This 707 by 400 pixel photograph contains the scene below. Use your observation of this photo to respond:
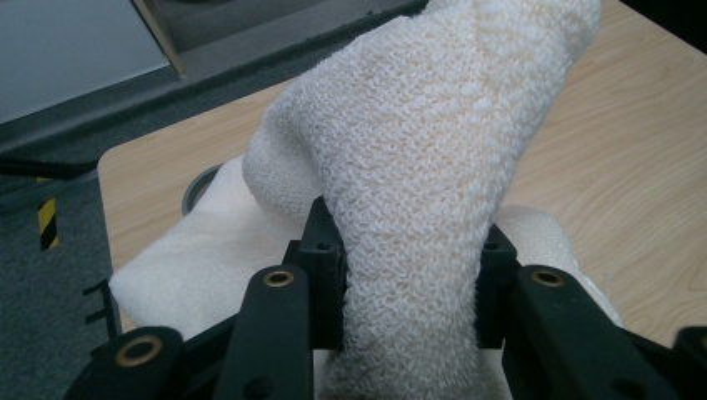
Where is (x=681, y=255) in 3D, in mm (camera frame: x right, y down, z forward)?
(329, 57, 358)

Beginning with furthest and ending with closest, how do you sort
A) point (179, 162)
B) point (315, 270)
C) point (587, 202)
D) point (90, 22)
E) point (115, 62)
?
point (115, 62), point (90, 22), point (179, 162), point (587, 202), point (315, 270)

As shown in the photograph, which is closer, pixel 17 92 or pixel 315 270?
pixel 315 270

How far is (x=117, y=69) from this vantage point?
4.170ft

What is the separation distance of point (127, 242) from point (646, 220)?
56.2 cm

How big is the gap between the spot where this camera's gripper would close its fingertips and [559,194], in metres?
0.362

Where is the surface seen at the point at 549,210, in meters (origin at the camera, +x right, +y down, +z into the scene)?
(0.214, 0.013, 0.389)

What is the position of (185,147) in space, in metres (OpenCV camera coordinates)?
(-0.214, -0.067, 0.463)

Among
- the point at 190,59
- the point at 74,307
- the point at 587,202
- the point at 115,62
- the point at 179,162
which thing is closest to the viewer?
the point at 587,202

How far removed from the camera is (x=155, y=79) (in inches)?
53.02

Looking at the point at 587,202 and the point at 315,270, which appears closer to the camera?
the point at 315,270

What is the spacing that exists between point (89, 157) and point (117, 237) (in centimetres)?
108.0

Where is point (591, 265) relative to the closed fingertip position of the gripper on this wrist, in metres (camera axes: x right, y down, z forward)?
(0.228, 0.060, 0.245)

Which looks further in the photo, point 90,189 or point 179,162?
point 90,189

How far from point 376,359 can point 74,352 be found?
3.897 feet

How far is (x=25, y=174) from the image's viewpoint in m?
1.103

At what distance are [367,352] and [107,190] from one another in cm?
47.4

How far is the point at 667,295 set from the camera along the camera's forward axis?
34.0 cm

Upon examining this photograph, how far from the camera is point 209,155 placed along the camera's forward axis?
0.455 meters

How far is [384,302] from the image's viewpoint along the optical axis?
7.5 centimetres

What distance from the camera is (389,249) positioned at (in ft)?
0.249

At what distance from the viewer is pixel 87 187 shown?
1.188m

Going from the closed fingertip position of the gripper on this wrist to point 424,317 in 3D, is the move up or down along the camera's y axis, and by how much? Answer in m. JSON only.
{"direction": "down", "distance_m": 0.017}

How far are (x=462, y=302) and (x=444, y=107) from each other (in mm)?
41

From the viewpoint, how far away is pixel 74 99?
50.57 inches

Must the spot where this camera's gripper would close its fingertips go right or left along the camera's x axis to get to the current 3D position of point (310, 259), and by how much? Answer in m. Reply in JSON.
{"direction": "left", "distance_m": 0.019}
